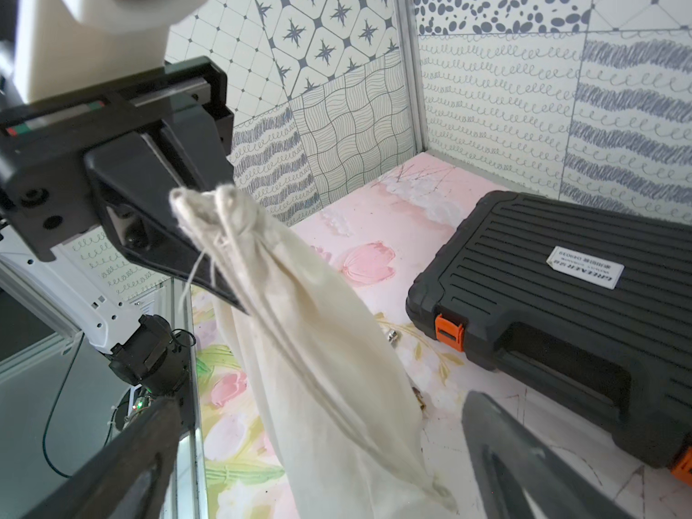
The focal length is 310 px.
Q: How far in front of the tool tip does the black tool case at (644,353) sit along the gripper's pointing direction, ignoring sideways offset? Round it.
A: 16 cm
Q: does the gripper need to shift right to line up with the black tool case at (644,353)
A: yes
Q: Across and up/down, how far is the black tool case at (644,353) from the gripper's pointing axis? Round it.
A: right by 32 cm; down by 14 cm
